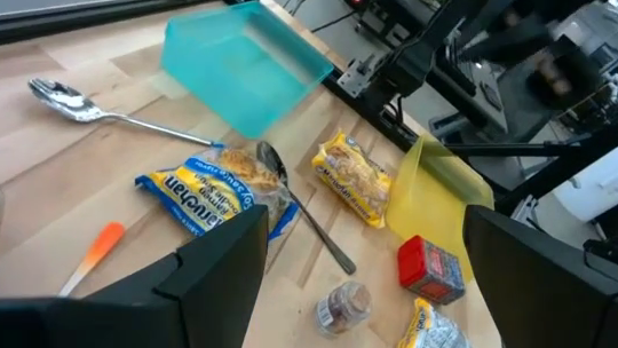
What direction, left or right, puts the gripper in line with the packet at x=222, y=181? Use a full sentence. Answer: The lateral correction needed for the packet at x=222, y=181 is to the left.
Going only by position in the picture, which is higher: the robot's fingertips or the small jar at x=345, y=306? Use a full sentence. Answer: The robot's fingertips are higher in the picture.
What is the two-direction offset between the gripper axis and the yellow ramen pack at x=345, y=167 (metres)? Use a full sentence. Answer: Aligning the claw with the yellow ramen pack at x=345, y=167 in the gripper's frame takes 0.001 m to the right and 0.145 m down.
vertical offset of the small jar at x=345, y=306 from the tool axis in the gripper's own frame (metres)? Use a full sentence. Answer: For the arm to point straight at the small jar at x=345, y=306, its up/down shift in the gripper's own frame is 0.207 m down.
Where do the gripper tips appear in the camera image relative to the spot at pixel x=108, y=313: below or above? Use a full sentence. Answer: In the camera image, the gripper tips are above the spot at pixel x=108, y=313.
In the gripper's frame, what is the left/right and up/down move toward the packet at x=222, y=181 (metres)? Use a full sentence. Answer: Aligning the claw with the packet at x=222, y=181 in gripper coordinates takes 0.130 m to the left and 0.103 m down.
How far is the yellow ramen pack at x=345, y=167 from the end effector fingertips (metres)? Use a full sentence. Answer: The yellow ramen pack at x=345, y=167 lies roughly 0.426 m from the fingertips.
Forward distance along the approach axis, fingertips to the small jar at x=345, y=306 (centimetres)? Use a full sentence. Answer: The forward distance from the fingertips along the gripper's pointing direction to the small jar at x=345, y=306 is 19.3 cm.
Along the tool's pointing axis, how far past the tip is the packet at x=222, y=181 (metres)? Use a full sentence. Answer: The approach-axis offset between the TCP and the packet at x=222, y=181 is 0.257 m.
